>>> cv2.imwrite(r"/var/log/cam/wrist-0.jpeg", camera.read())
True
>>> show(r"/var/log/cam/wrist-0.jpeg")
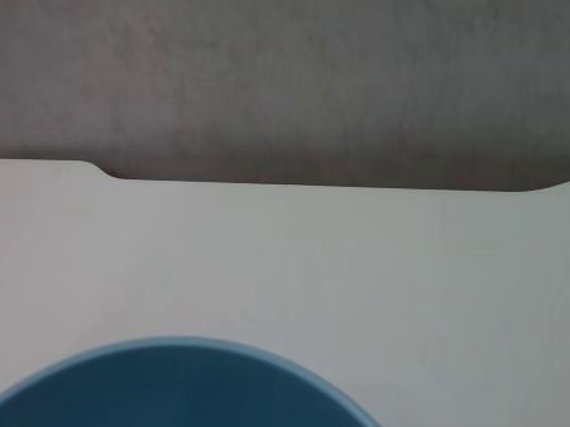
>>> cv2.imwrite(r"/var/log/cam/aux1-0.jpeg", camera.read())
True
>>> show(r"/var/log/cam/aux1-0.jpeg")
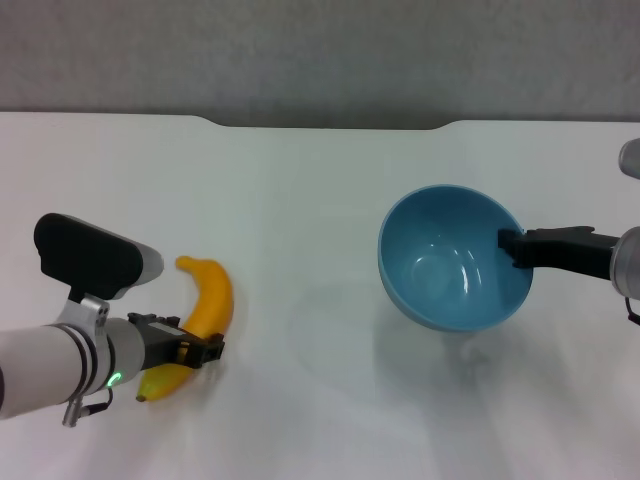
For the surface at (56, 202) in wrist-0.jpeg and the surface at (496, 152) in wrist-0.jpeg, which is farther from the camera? The surface at (56, 202) in wrist-0.jpeg is deeper.
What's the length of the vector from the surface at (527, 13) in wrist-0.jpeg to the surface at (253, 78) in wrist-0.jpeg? It's about 0.191m.
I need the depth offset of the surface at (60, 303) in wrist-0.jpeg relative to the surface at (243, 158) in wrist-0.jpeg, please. Just about -0.094m.
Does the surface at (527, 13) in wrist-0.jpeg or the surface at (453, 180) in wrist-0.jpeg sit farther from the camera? The surface at (453, 180) in wrist-0.jpeg, it's more distant.
